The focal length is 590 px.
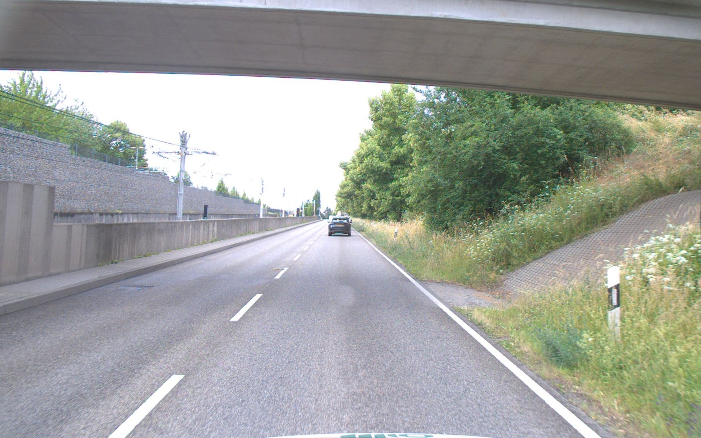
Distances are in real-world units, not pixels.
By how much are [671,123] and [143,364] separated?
21245 millimetres

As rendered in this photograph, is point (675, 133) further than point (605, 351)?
Yes

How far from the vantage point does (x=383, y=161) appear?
40083mm

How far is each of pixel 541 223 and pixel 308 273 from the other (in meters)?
6.45

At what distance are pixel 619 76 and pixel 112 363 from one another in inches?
479

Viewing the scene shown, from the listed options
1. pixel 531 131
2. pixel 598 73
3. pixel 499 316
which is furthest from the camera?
pixel 531 131

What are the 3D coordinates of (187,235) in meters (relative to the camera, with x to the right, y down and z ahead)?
(-6.61, 0.74, 23.02)

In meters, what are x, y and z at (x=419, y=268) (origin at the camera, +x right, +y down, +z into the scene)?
(1.90, 1.52, 17.57)

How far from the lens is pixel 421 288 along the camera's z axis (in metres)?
12.9

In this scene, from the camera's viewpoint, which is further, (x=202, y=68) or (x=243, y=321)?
(x=202, y=68)

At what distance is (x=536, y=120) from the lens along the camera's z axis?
1973 cm

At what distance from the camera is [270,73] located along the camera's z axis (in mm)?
14769

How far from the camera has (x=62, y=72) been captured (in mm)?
14696

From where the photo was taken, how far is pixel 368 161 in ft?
128

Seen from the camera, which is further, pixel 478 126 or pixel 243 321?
pixel 478 126

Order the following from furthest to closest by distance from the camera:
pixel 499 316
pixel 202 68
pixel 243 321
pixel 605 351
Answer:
pixel 202 68 → pixel 499 316 → pixel 243 321 → pixel 605 351

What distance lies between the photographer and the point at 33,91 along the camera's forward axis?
5242cm

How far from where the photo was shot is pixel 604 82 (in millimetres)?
13970

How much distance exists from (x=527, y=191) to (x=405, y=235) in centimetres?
732

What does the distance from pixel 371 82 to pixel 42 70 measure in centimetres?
818

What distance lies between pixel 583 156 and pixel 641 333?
15.4m

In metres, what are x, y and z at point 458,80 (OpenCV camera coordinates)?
(2.54, -3.22, 14.70)

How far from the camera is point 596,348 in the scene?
6.09 m
